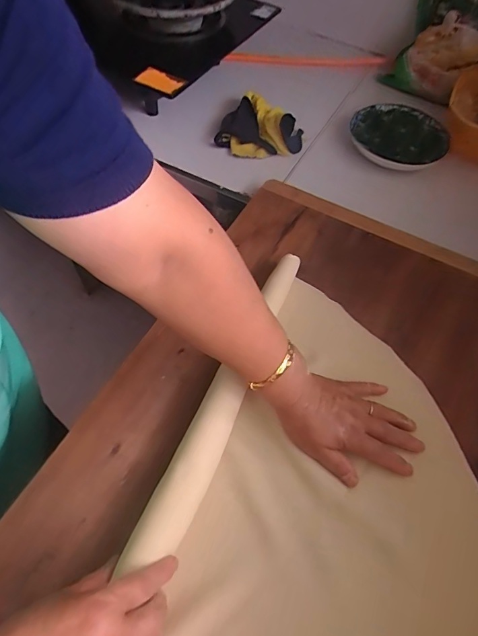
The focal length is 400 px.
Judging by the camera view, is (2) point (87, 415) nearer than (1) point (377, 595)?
No

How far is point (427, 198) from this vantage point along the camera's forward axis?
2.408ft

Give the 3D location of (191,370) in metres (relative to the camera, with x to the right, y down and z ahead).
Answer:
(-0.055, 0.061, 0.462)

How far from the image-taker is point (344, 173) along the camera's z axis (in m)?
0.735

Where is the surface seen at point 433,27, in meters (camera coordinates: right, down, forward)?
(0.373, -0.555, 0.759)

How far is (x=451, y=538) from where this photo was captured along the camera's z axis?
38.1 cm

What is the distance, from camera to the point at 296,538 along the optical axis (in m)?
0.392

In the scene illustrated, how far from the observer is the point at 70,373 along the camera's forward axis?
4.799ft

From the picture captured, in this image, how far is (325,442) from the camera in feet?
1.292

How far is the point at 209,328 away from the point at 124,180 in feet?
0.469

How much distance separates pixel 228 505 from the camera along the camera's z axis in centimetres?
39.5

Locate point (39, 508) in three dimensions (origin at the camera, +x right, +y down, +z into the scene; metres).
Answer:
(-0.191, 0.182, 0.380)

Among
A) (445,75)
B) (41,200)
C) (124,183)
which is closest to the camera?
(41,200)

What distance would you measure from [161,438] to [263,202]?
0.391 metres

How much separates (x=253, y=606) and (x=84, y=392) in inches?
49.65

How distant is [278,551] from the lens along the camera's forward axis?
39.0 cm

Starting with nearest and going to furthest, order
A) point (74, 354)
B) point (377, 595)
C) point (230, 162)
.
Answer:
point (377, 595), point (230, 162), point (74, 354)

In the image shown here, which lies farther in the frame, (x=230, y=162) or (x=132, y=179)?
(x=230, y=162)

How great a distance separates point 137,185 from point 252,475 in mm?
301

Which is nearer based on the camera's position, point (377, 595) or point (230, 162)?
point (377, 595)

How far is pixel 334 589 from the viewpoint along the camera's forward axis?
37.8 centimetres

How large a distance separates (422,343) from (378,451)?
0.523 feet

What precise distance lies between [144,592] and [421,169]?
733 millimetres
